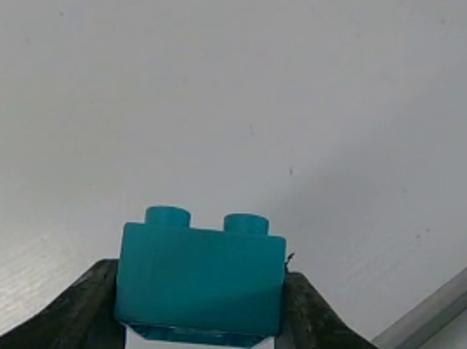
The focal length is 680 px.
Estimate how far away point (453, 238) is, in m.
0.422
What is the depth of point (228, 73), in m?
0.405
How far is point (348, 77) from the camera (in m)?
0.421
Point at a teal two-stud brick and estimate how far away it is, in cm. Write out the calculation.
Position in the image: (198, 278)
Opposite edges: (119, 269), (283, 285)
Apparent span = √((283 - 119)² + (285 - 269)²) = 165 px
True span ≈ 3.2 cm
Distance = focal length × true span / apparent span = 680 × 3.2 / 165 = 13.2 cm
